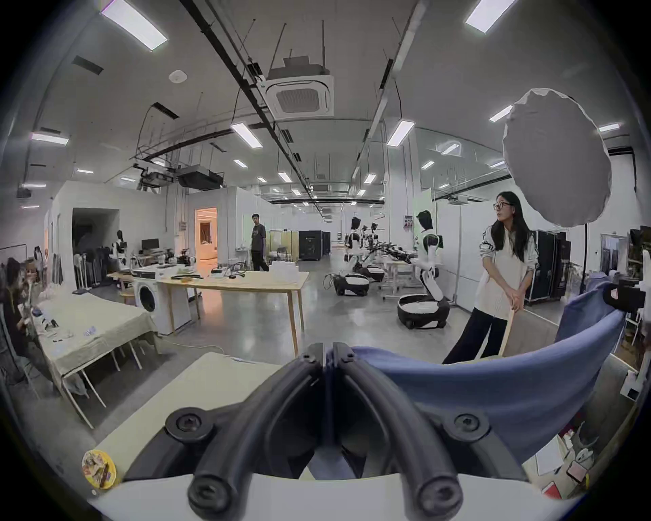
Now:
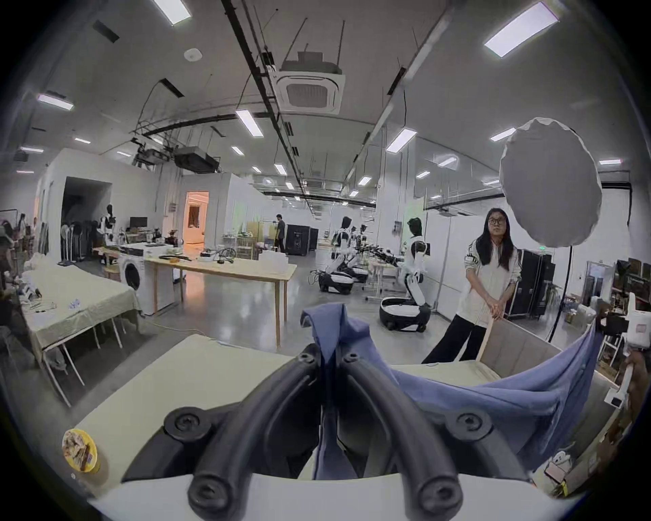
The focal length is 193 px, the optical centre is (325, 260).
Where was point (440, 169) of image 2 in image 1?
[444, 157]
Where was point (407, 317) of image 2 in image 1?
[426, 314]
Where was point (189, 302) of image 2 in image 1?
[206, 318]
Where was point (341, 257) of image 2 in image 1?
[354, 259]
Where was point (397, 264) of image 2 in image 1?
[410, 260]
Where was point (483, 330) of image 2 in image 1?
[504, 322]
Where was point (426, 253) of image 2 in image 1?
[439, 246]
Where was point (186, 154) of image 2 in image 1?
[189, 173]
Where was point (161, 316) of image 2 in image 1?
[179, 335]
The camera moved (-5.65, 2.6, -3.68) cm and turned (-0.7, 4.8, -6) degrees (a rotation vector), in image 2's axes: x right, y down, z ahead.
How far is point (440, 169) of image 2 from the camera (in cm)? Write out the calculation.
Same point in image 1: (444, 157)
Lens distortion: too large to triangulate
Depth ≈ 619.9 cm
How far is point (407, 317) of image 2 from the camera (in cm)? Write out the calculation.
Same point in image 1: (426, 314)
Lens distortion: too large to triangulate
Depth ≈ 233.1 cm
